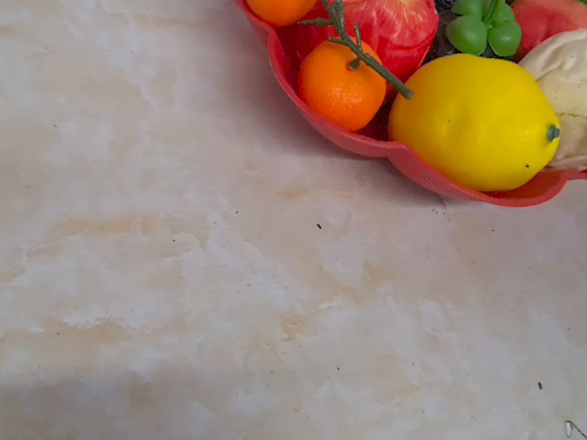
The width across the yellow lemon seen at (477, 121) works out to 0.07 meters.
